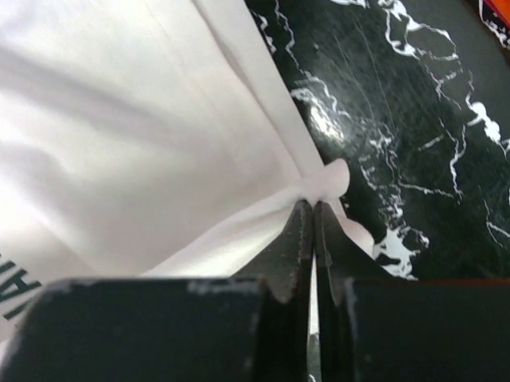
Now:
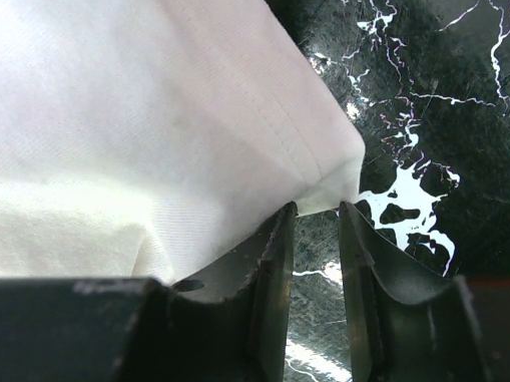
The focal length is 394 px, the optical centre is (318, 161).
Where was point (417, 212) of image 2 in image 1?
[399, 260]
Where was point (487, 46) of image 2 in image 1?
[447, 160]
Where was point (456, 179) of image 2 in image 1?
[426, 242]
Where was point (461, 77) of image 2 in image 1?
[431, 177]
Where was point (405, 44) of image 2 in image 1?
[397, 155]
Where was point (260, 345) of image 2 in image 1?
on the gripper
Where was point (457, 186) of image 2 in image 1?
[427, 246]
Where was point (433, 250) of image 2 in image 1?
hidden
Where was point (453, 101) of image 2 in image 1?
[425, 191]
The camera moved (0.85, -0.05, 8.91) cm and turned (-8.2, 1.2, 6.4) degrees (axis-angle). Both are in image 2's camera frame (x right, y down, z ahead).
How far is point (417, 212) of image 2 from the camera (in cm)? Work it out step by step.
In image 1: (399, 260)
Lens distortion: small
With the camera's turn undone = (399, 260) rotated by (8.2, -1.2, -6.4) degrees = (396, 193)
Disparity in x = 396 - 417 = -21 px
Pixels from centre = 396 - 318 = 78 px
Depth = (focal length * move right - pixels from centre * move ahead) / disparity = (394 * 0.85 - 78 * 8.91) / (-21) = (334.9 - 694.98) / (-21) = -360.08 / (-21) = 17.1 cm
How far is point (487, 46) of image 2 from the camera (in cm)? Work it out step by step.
In image 1: (447, 160)
Lens distortion: small
With the camera's turn undone = (447, 160) rotated by (8.2, -1.2, -6.4) degrees = (435, 89)
Disparity in x = 435 - 487 = -52 px
Pixels from centre = 435 - 318 = 117 px
Depth = (focal length * move right - pixels from centre * move ahead) / disparity = (394 * 0.85 - 117 * 8.91) / (-52) = (334.9 - 1042.47) / (-52) = -707.57 / (-52) = 13.6 cm
